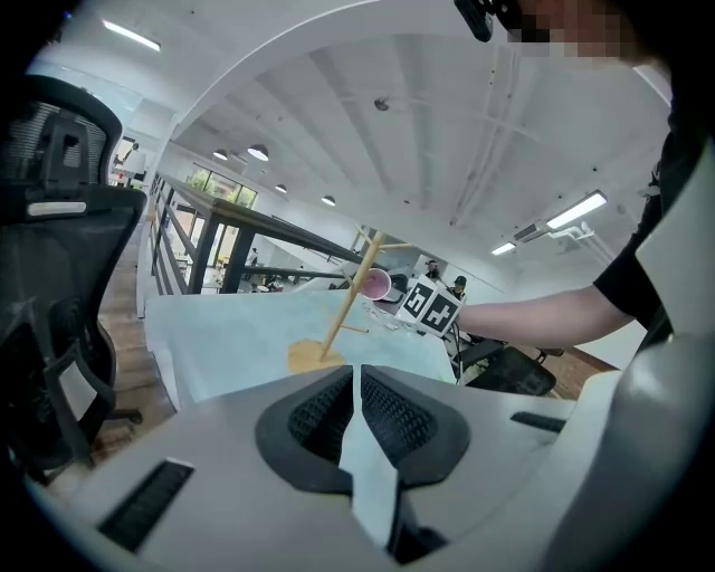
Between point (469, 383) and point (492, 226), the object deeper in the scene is point (492, 226).
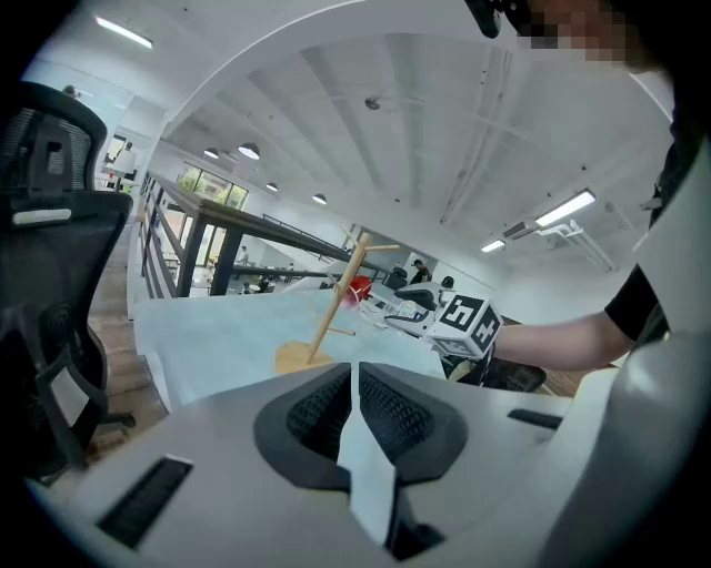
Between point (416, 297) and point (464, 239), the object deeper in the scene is point (464, 239).
